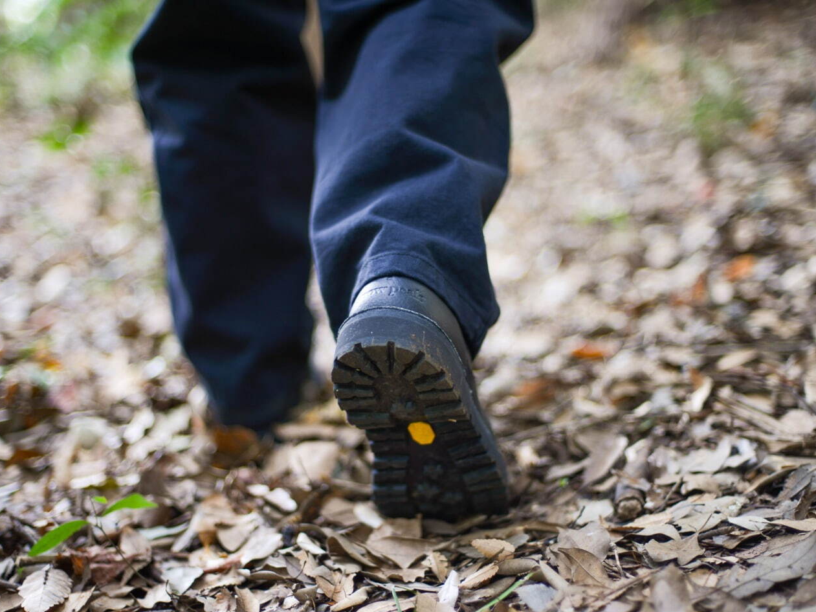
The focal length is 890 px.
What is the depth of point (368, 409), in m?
0.61
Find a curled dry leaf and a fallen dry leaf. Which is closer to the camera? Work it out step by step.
Curled dry leaf: at (778, 566), depth ≈ 53.2 cm
Fallen dry leaf: at (44, 591), depth ≈ 63.1 cm
Comparison: 53.2 < 63.1
Closer to the camera: curled dry leaf
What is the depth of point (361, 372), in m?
0.58
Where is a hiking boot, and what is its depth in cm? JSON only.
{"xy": [417, 405], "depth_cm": 59.9}
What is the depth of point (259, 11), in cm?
77.2
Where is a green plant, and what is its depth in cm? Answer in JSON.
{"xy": [81, 524], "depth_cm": 64.8}
